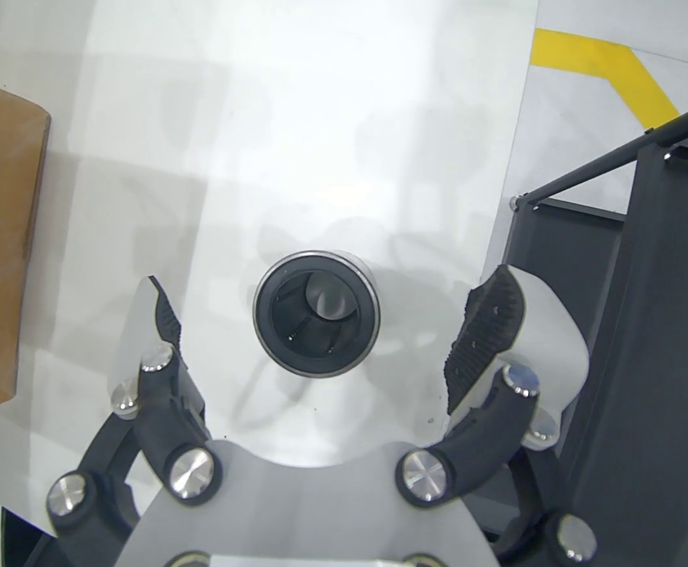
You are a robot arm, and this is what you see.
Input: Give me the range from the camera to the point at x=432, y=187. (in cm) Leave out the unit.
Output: 17.3
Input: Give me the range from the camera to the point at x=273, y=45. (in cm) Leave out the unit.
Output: 17.3
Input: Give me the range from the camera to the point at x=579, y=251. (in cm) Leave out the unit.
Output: 71.1
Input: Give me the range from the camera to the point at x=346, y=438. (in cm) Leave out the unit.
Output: 19.7
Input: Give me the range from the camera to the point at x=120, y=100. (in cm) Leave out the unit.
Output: 18.8
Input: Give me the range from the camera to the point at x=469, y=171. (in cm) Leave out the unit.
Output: 17.0
